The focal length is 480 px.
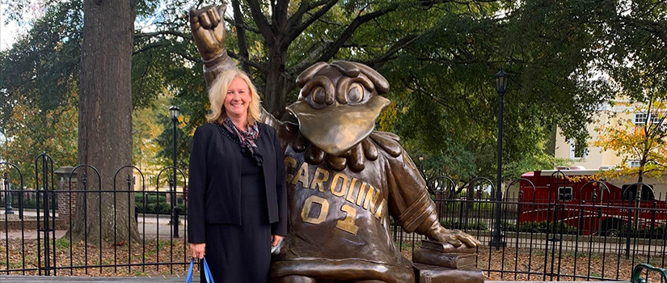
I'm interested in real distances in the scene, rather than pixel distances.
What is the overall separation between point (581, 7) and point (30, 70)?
10.7m

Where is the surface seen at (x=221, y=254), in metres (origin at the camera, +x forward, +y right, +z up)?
(1.86, -0.43, -0.44)

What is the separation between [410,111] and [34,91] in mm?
8717

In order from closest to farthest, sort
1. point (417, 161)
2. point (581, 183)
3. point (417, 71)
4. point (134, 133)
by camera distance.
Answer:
point (417, 71), point (581, 183), point (417, 161), point (134, 133)

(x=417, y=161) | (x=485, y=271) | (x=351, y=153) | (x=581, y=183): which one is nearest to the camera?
(x=351, y=153)

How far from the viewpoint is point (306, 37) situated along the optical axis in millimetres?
12648

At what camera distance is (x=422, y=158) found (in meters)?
20.0

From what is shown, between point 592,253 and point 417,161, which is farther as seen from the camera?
point 417,161

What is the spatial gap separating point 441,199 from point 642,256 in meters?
5.26

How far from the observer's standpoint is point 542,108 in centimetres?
920

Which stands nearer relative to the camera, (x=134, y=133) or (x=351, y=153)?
(x=351, y=153)

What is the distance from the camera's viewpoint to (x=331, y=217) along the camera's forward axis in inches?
81.0

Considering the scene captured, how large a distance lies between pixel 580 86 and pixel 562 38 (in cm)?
130

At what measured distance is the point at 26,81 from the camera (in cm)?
1041

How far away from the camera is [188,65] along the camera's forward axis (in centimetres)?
1184

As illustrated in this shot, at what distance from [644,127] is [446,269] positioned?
37.3 ft

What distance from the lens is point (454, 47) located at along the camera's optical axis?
8984 millimetres

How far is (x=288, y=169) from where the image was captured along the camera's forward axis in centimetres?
216

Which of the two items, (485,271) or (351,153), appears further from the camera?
(485,271)

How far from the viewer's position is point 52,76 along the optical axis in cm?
995

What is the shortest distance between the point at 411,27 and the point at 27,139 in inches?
572

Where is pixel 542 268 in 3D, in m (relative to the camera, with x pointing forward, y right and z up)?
(7.64, 3.36, -2.03)

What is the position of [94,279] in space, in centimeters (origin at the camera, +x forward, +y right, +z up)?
(308, -155, -89)
